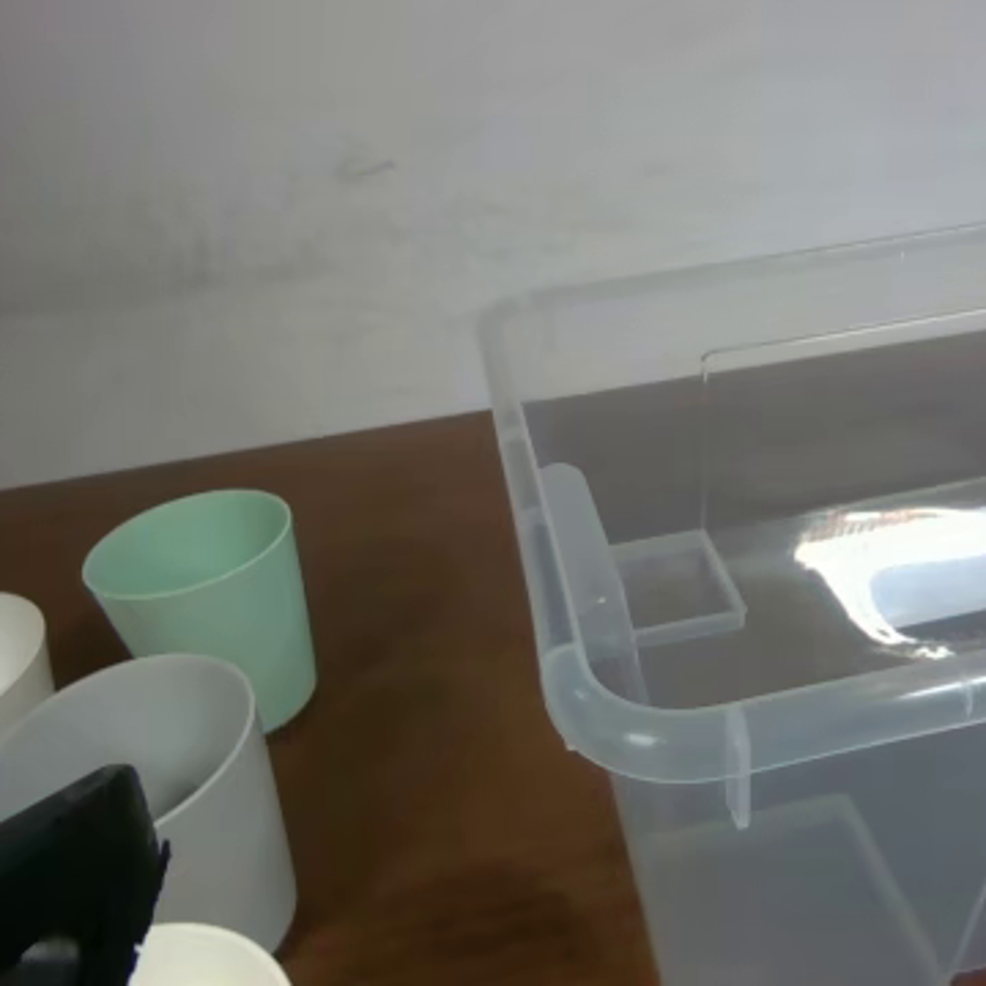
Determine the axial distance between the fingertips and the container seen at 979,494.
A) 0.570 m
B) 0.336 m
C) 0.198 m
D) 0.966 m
B
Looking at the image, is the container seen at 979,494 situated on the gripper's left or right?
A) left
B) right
B
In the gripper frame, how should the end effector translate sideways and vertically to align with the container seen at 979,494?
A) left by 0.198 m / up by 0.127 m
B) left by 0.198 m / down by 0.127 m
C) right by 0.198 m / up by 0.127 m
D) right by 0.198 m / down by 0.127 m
D
